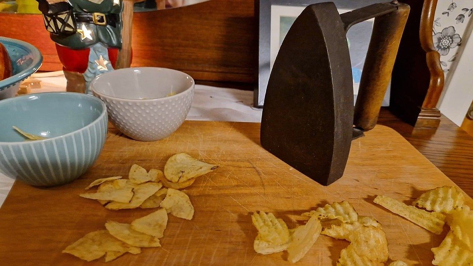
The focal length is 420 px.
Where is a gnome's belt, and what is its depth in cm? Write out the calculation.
Pixel: (97, 18)
Edges: (75, 16), (118, 20)
Apparent span = √((118 − 75)² + (20 − 16)²) = 43 px
Physical span ≈ 5.5 cm
Distance = focal length × physical span / apparent span = 420 × 5.5 / 43 = 53.7 cm
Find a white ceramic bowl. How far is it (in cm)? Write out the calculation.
Pixel: (145, 100)
Edges: (93, 93), (189, 106)
Apparent span = √((189 − 93)² + (106 − 93)²) = 97 px
Physical span ≈ 11.7 cm
Distance = focal length × physical span / apparent span = 420 × 11.7 / 97 = 50.7 cm
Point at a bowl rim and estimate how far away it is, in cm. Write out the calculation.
Pixel: (141, 100)
Edges: (90, 86), (194, 84)
Apparent span = √((194 − 90)² + (86 − 84)²) = 104 px
Physical span ≈ 12.1 cm
Distance = focal length × physical span / apparent span = 420 × 12.1 / 104 = 48.9 cm
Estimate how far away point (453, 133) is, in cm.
60.4
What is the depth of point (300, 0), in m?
0.61
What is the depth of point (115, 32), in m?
0.56
